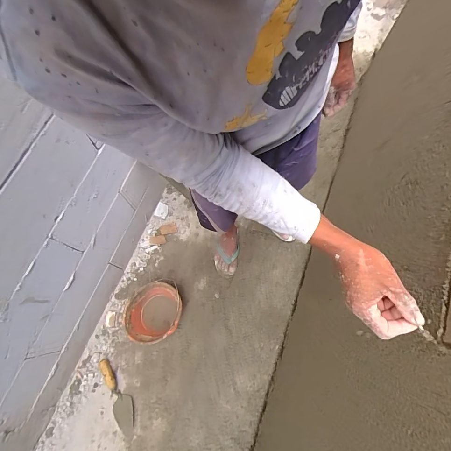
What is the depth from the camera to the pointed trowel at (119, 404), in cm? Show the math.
Edge pixels: (107, 358), (131, 437)
Actual span parallel to the image plane ≈ 35.4 cm
Span in pixels = sqrt((131 - 107)^2 + (437 - 358)^2) = 83 px
Focal length ≈ 270 px
Distance = focal length * actual span / span in pixels = 270 * 35.4 / 83 = 115.2 cm
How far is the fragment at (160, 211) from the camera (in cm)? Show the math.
Edge pixels: (164, 203), (159, 218)
Actual span parallel to the image plane ≈ 8.2 cm
Span in pixels = sqrt((164 - 159)^2 + (218 - 203)^2) = 16 px
Distance = focal length * actual span / span in pixels = 270 * 8.2 / 16 = 138.4 cm
